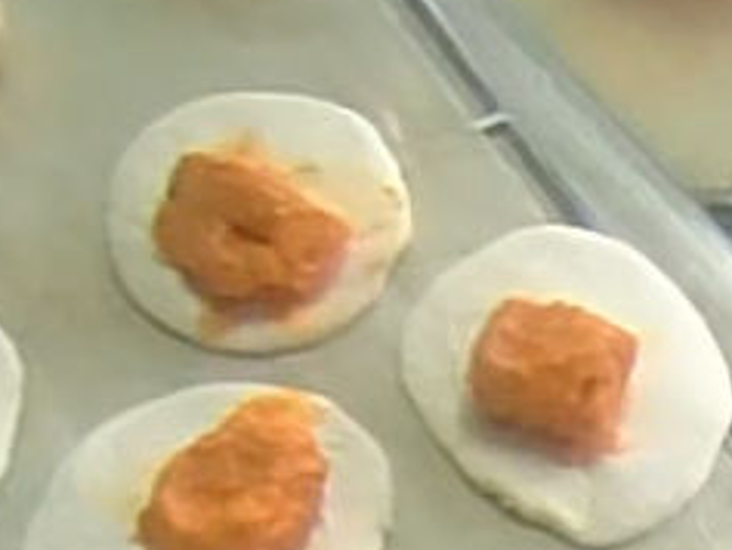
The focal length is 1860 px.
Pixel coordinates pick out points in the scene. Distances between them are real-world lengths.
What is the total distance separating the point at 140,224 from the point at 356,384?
3.14 inches

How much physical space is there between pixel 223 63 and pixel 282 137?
4.1 centimetres

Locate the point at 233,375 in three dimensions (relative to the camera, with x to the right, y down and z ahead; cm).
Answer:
(-3.7, 2.8, 52.3)

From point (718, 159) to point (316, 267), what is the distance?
156 millimetres

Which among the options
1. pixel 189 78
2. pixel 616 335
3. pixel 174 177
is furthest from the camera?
pixel 189 78

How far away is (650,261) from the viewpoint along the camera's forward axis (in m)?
0.534

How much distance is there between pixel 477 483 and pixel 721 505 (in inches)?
2.60

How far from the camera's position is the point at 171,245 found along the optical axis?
1.753ft

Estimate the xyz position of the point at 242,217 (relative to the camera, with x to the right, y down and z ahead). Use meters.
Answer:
(-0.034, -0.016, 0.521)

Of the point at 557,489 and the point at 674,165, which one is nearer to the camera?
the point at 557,489

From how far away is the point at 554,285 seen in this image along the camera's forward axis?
526 mm

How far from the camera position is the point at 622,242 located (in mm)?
540

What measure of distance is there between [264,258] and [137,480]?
6.9 centimetres

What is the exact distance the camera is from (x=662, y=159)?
23.40 inches

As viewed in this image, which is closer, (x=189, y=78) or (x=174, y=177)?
(x=174, y=177)

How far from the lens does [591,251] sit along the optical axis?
536 millimetres

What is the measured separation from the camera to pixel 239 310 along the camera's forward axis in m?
0.527

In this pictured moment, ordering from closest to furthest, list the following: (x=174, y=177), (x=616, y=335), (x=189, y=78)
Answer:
(x=616, y=335) < (x=174, y=177) < (x=189, y=78)

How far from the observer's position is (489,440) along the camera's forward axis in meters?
0.502

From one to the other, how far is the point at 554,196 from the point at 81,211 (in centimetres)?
13.8

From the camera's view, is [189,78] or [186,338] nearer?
[186,338]

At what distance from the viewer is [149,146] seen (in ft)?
1.825

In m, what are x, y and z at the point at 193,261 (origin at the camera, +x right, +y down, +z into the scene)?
(-0.048, -0.004, 0.530)
